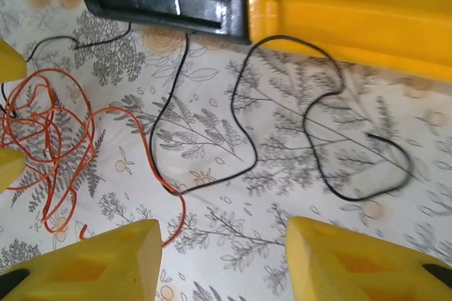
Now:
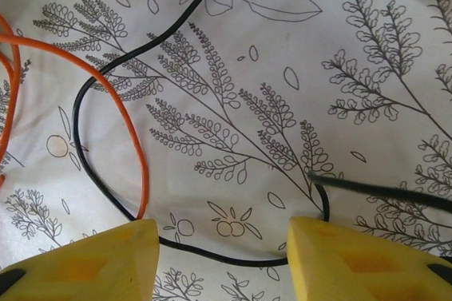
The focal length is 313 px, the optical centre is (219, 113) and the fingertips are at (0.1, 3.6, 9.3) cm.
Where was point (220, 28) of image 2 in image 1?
[180, 91]
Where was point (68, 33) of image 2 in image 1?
[120, 112]
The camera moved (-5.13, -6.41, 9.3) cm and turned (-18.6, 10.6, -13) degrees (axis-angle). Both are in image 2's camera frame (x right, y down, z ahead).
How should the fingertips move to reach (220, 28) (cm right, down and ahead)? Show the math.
In image 1: (180, 91)
Lens distortion: small
Without the rotation = (180, 91) rotated by (18.6, -10.6, 13) degrees = (132, -37)
Parallax in x = 132 - 220 = -88 px
Pixels from centre = 132 - 219 = -87 px
Depth = (focal length * move right - pixels from centre * move ahead) / parallax = (313 * (-5.13) - (-87) * 9.3) / (-88) = (-1605.69 - (-809.1)) / (-88) = -796.59 / (-88) = 9.1 cm
Right of the camera = (x - centre x) * depth / focal length = (220 - 219) * 9.1 / 313 = 0.0 cm
Down from the camera = (y - centre y) * depth / focal length = (28 - 113) * 9.1 / 313 = -2.5 cm
Offset = (right, down, depth) - fingertips = (0.0, -2.5, 9.1) - (0.1, 3.6, 9.3) = (-0.1, -6.1, -0.2) cm
Would closing now pinch that exact spot? no
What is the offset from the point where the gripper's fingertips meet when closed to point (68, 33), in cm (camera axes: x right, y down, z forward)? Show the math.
In image 1: (120, 112)
Lens distortion: small
Without the rotation = (120, 112) rotated by (18.6, -10.6, 13) degrees = (57, -32)
Parallax in y = -32 - 33 = -65 px
Pixels from centre = -32 - 113 = -145 px
Depth = (focal length * move down - pixels from centre * move ahead) / parallax = (313 * (-6.41) - (-145) * 9.3) / (-65) = (-2006.33 - (-1348.5)) / (-65) = -657.83 / (-65) = 10.1 cm
Right of the camera = (x - centre x) * depth / focal length = (68 - 219) * 10.1 / 313 = -4.9 cm
Down from the camera = (y - centre y) * depth / focal length = (33 - 113) * 10.1 / 313 = -2.6 cm
Offset = (right, down, depth) - fingertips = (-4.9, -2.6, 10.1) - (0.1, 3.6, 9.3) = (-5.0, -6.2, 0.8) cm
Would closing now pinch that exact spot? no
